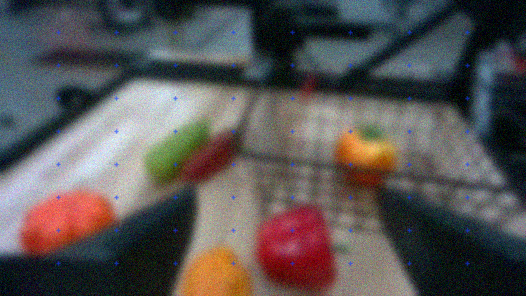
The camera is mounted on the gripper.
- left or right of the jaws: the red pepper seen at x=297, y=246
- Right
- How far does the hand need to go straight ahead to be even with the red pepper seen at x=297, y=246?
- 9.7 cm
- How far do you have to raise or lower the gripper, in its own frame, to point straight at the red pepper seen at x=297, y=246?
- Down 10.6 cm
